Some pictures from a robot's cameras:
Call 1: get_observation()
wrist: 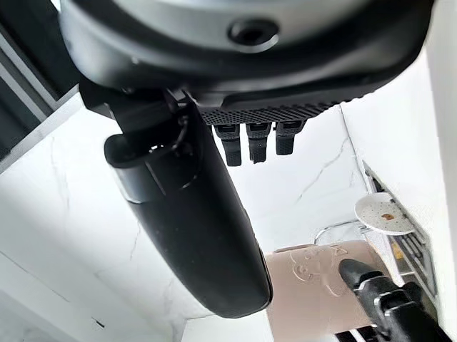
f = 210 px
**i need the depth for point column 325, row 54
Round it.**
5 cm

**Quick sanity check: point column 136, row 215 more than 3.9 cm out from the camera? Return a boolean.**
true

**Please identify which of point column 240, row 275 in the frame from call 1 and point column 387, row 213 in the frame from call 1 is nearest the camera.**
point column 240, row 275 in the frame from call 1

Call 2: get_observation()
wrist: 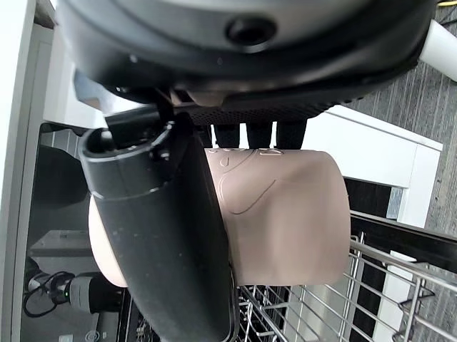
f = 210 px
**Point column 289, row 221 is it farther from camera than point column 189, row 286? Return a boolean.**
true

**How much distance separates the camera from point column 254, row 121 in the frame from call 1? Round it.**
9 cm

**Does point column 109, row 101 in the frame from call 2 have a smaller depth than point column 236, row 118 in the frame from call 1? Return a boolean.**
true

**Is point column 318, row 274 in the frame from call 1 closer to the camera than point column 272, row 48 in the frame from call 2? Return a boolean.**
false

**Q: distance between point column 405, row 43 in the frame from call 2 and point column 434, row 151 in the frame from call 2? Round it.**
58 cm

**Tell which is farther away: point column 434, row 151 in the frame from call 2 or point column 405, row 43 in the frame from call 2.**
point column 434, row 151 in the frame from call 2

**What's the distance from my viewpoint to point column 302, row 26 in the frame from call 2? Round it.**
4 cm

